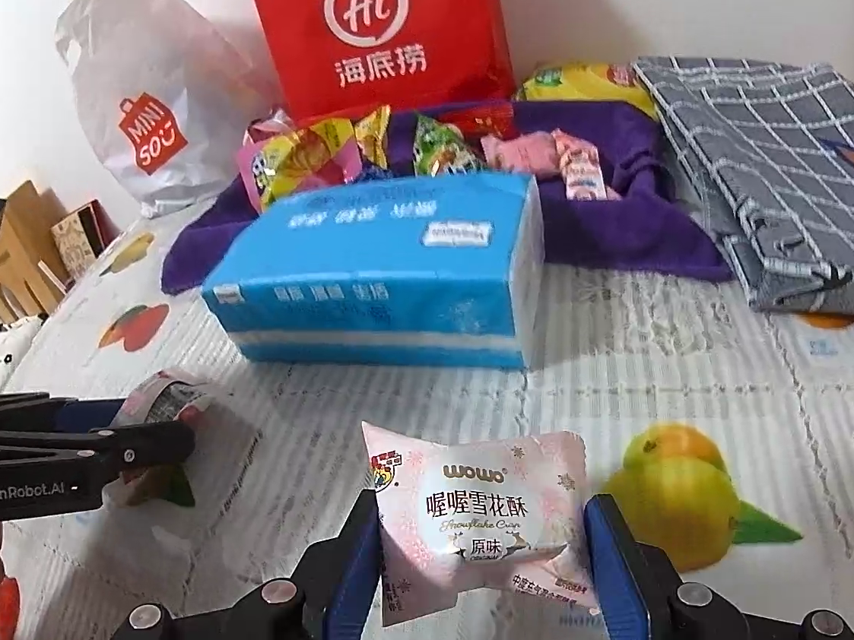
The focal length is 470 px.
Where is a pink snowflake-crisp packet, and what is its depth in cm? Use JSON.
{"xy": [471, 516], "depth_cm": 10.0}
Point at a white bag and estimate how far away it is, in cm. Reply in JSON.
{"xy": [166, 97], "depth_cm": 33.2}
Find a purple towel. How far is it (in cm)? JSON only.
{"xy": [639, 231], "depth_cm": 22.6}
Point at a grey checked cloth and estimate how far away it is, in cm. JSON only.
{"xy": [753, 131], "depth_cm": 29.7}
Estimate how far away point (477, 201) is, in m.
0.191
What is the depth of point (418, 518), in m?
0.100
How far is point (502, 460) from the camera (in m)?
0.113
